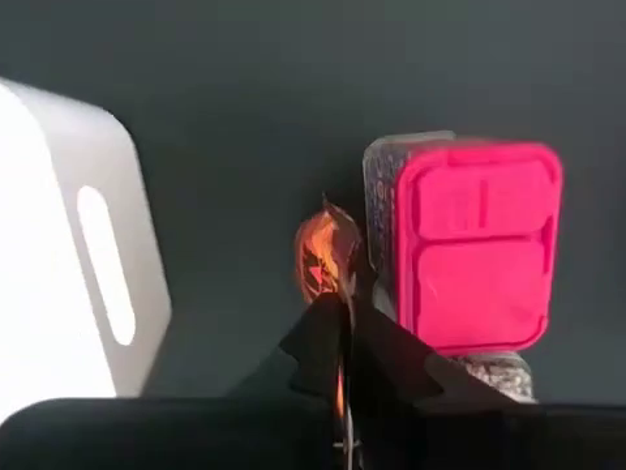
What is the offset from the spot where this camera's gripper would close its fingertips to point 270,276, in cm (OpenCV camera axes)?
(-2.9, 0.2, 10.7)

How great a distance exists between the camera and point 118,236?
6.61 inches

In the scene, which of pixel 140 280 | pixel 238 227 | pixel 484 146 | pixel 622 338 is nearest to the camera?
pixel 484 146

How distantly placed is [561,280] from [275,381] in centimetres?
20.7

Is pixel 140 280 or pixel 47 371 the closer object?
pixel 47 371

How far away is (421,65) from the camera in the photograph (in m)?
0.19

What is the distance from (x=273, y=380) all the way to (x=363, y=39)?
6.62 inches

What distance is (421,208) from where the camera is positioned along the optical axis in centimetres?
12.3

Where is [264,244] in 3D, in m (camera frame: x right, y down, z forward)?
(-0.025, 0.005, 0.212)

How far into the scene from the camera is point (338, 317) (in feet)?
0.29

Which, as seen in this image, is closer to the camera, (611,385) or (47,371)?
(47,371)

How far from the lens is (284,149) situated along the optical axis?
0.20 m

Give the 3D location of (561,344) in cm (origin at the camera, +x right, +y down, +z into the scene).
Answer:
(13.4, 5.9, 23.0)

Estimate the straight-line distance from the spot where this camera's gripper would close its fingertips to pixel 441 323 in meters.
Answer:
0.04

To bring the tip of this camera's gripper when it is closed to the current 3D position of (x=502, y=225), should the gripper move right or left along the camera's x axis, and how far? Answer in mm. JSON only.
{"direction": "right", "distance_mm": 48}

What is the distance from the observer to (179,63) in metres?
0.19

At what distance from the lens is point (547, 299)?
13.3cm

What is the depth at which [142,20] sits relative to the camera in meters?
0.18

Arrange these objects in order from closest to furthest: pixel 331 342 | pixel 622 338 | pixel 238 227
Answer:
pixel 331 342 → pixel 238 227 → pixel 622 338

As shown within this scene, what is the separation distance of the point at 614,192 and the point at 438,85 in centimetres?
10.2

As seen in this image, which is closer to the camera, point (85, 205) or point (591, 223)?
point (85, 205)

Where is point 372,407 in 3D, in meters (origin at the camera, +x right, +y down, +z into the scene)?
(0.011, 0.033, 0.081)

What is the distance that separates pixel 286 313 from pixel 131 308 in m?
0.08

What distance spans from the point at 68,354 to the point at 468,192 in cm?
14.4

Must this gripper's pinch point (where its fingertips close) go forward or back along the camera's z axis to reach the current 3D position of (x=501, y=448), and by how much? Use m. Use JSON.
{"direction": "back", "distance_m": 0.068}

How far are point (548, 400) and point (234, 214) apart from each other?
202mm

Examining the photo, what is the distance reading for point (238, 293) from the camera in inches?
8.61
